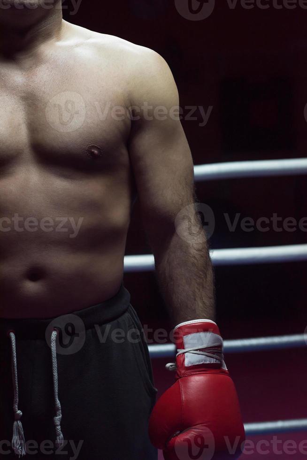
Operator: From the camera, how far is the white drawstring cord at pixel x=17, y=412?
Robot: 1.67 meters
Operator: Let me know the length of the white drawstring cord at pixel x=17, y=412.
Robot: 0.24 meters
